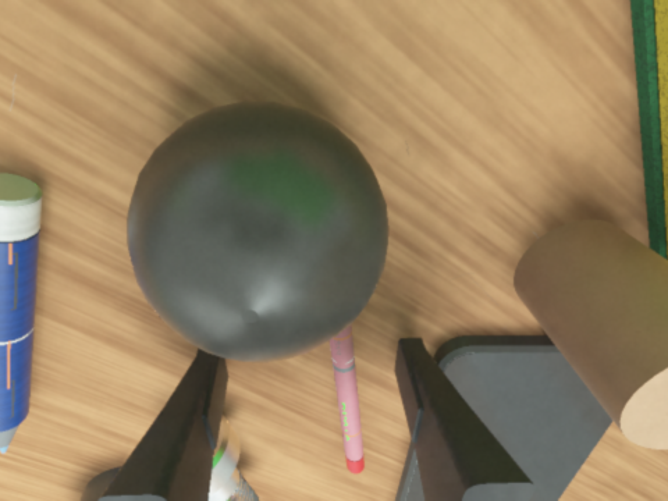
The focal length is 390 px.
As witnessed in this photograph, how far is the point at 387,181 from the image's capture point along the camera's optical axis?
11.0 cm

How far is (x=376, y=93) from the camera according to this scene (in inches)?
3.85

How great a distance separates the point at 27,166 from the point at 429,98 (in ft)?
0.35

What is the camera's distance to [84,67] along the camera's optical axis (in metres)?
0.09

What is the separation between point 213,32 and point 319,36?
0.02m

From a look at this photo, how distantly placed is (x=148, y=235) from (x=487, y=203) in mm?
93

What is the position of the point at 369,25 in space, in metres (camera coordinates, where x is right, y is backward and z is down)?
(0.008, -0.090, -0.051)

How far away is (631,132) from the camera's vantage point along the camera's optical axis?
109mm

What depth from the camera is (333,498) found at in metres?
0.20

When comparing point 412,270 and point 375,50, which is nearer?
point 375,50

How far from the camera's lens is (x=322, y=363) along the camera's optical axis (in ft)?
0.48

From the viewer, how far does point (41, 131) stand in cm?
9.4

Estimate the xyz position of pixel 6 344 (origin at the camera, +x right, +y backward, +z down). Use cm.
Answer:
(-9.9, -11.2, 2.8)

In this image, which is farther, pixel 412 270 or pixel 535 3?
pixel 412 270

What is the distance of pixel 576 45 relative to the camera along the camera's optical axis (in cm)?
9.6

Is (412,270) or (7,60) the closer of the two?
(7,60)
